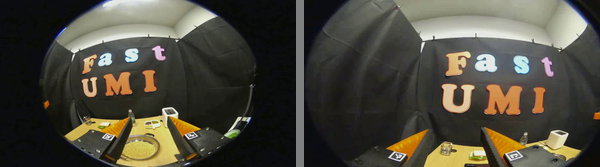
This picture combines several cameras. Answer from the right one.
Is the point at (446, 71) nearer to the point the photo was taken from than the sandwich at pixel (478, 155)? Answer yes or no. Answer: no
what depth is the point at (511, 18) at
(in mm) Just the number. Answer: 1642
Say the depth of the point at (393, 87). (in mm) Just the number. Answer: 785
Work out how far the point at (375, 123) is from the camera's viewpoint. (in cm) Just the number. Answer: 54.0
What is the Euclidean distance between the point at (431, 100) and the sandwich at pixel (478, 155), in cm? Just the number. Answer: 78.1
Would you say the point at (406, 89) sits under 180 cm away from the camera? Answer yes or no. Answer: yes
